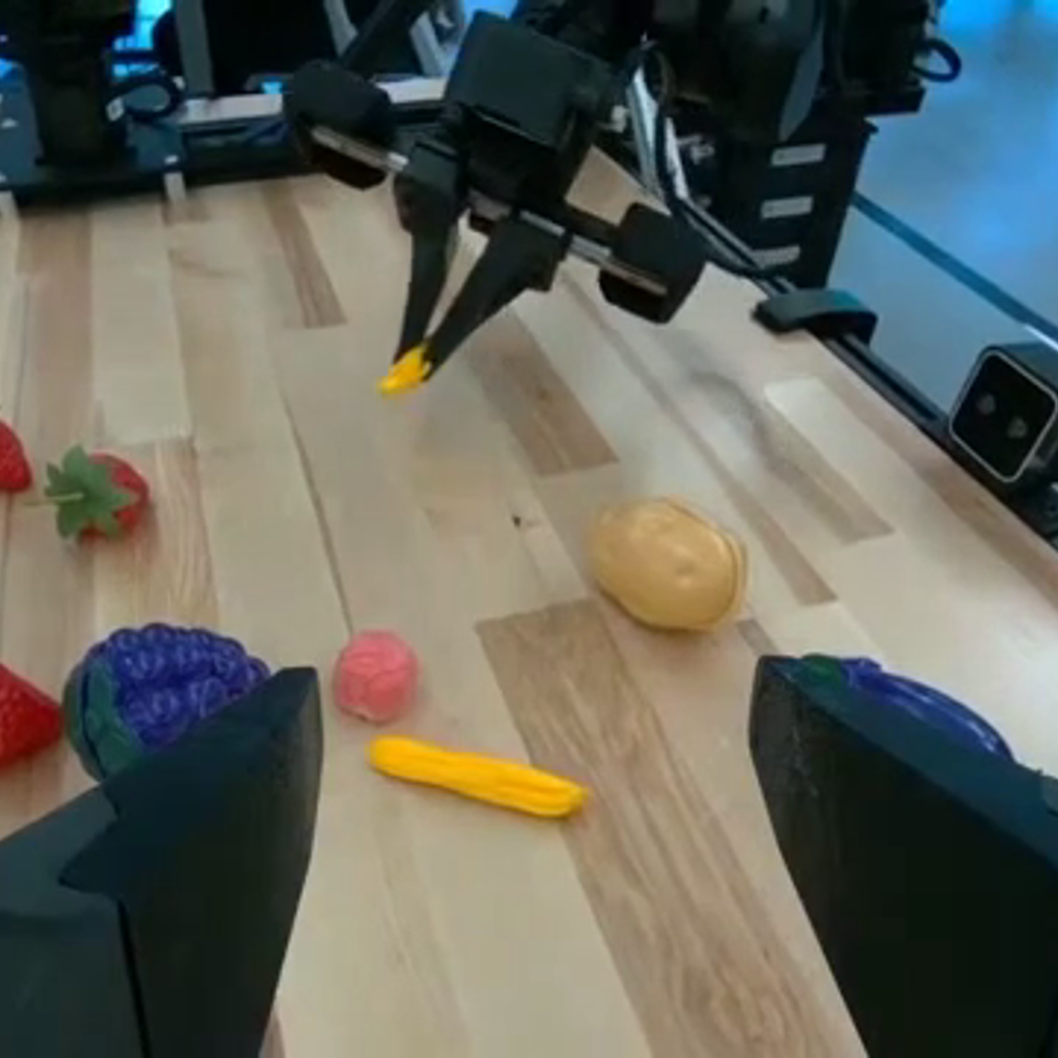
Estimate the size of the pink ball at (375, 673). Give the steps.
Actual span ≈ 2.8 cm
Opposite edges: (367, 721), (383, 634)
Span in pixels = √((383 − 367)² + (721 − 634)²) = 88 px
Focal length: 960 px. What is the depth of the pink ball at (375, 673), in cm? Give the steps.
Distance from the camera = focal length × actual span ÷ span in pixels = 960 × 2.8 ÷ 88 = 30.5 cm
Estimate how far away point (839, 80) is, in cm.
75.6
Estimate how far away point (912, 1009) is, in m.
0.076
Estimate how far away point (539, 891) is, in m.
0.266
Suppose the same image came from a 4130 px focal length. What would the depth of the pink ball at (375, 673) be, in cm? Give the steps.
Distance from the camera = focal length × actual span ÷ span in pixels = 4130 × 2.8 ÷ 88 = 131.4 cm
